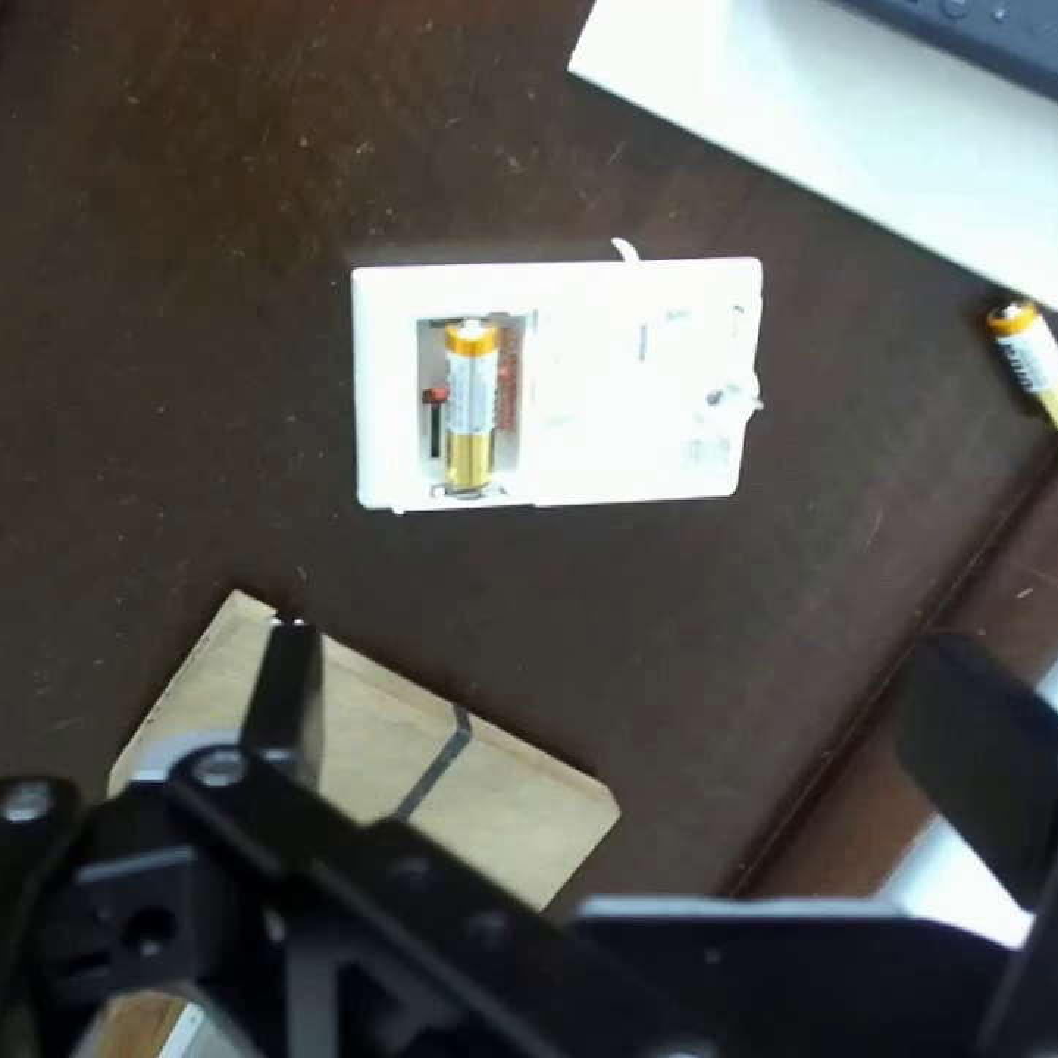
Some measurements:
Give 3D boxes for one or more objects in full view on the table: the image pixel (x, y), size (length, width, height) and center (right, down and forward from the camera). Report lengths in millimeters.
- white plastic battery device: [631, 379], [130, 73, 44], [12, -43, 333] mm

